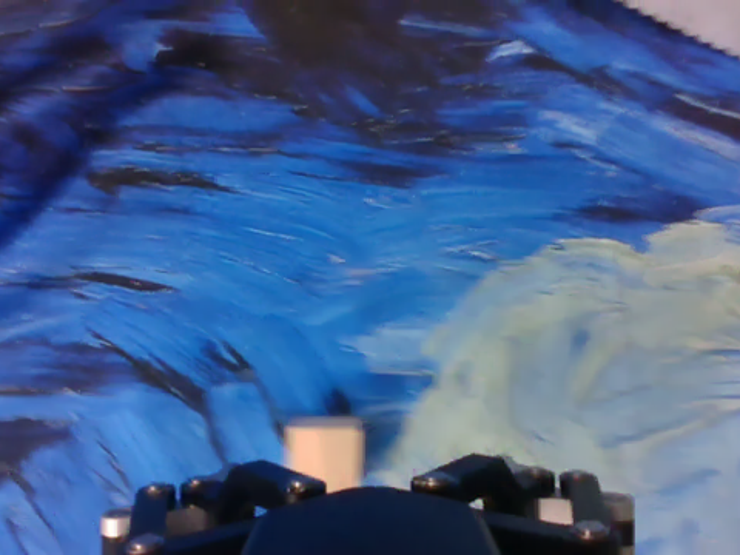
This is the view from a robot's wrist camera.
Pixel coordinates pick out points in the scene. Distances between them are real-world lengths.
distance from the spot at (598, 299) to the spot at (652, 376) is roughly 4 centimetres
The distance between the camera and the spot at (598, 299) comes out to 32 centimetres.
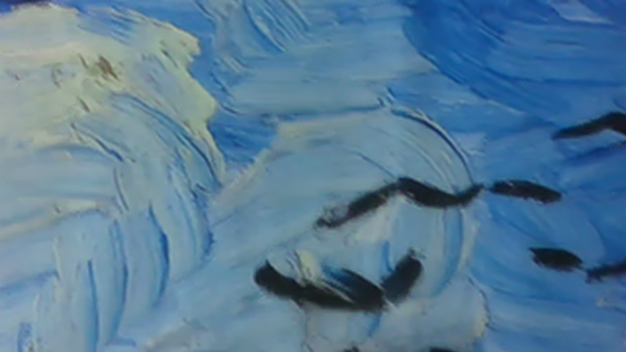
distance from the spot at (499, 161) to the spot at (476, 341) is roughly 8 centimetres
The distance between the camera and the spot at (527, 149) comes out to 37 centimetres.
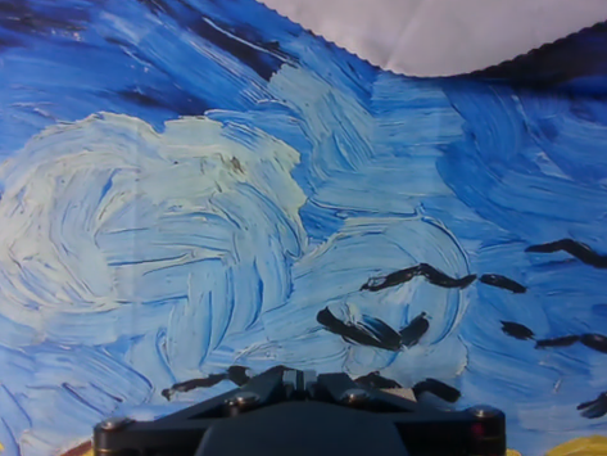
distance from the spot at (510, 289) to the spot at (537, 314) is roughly 2 centimetres
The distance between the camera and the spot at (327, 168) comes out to 36 centimetres.
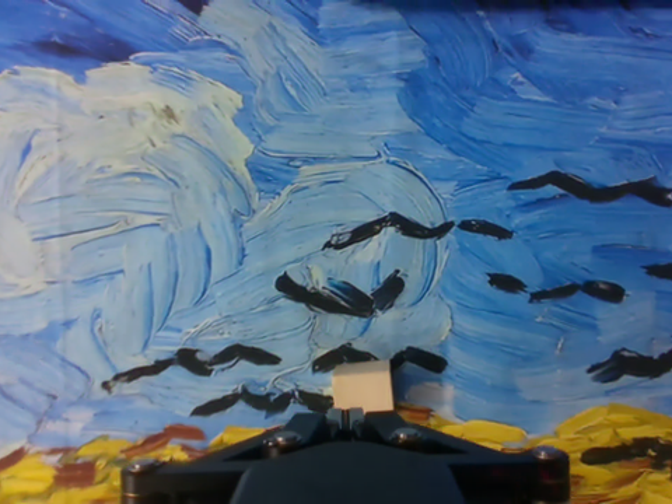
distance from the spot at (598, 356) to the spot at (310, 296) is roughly 16 centimetres
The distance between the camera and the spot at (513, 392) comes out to 34 centimetres.
